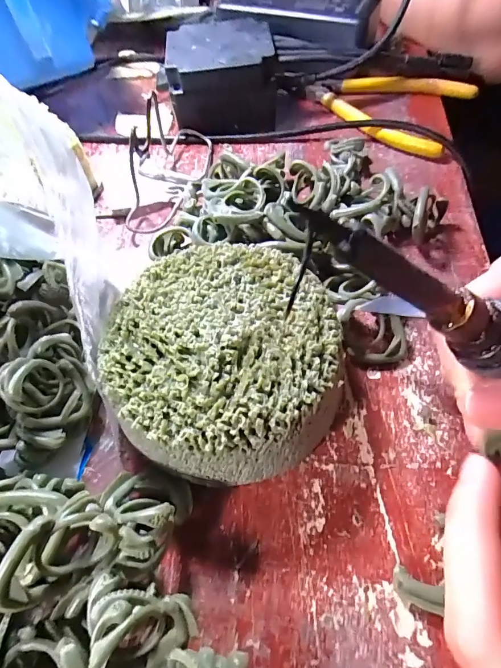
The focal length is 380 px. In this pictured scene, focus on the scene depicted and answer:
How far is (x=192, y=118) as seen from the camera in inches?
11.48

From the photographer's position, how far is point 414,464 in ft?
0.547

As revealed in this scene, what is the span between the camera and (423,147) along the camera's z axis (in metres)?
0.268

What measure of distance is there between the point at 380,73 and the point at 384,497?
31.8 centimetres

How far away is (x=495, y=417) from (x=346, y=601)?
8.8 centimetres

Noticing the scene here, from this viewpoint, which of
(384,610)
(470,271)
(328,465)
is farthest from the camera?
(470,271)

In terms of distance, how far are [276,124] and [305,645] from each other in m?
0.321

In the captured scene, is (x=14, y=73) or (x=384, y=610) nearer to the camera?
(x=384, y=610)

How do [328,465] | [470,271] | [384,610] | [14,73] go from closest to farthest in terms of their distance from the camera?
1. [384,610]
2. [328,465]
3. [470,271]
4. [14,73]

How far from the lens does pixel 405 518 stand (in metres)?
0.156

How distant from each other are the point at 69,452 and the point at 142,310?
76 mm

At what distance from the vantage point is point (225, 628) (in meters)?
0.142

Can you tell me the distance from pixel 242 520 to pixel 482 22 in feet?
1.317

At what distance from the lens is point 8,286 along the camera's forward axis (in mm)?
190

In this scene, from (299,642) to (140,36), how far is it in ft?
1.708

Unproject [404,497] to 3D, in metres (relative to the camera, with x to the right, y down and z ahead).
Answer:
(0.064, 0.068, 0.160)

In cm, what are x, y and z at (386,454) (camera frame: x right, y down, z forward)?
(6.0, 5.4, 17.0)

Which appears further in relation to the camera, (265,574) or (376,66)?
(376,66)

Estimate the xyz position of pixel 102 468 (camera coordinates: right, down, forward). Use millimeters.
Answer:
(-67, 61, 174)

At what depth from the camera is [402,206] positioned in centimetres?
22.2

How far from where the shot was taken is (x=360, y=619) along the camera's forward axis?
0.459 feet

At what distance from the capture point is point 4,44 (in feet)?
0.876

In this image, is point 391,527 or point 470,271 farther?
point 470,271
